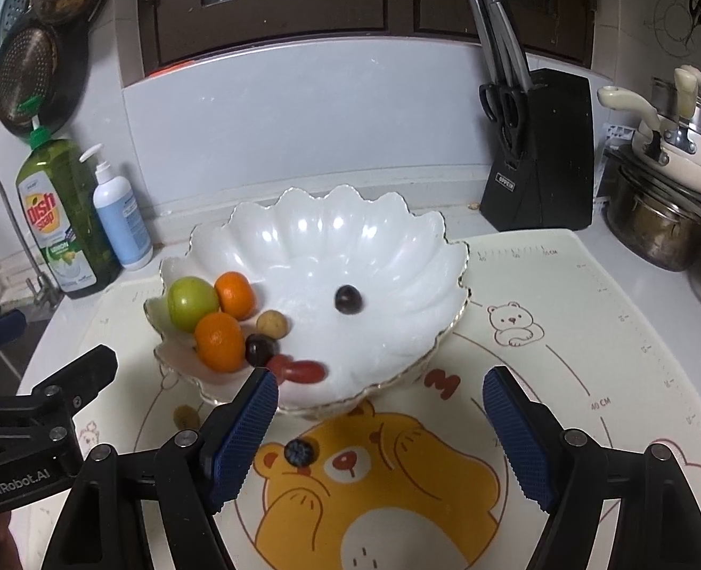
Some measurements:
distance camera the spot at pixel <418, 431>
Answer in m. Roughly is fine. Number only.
0.22

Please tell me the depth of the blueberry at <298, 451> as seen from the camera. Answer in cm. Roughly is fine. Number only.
20

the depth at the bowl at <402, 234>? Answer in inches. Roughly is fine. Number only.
13

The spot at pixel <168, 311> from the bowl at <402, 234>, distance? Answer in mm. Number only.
243

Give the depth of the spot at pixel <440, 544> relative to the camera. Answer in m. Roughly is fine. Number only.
0.15

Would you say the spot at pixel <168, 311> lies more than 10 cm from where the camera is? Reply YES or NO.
YES

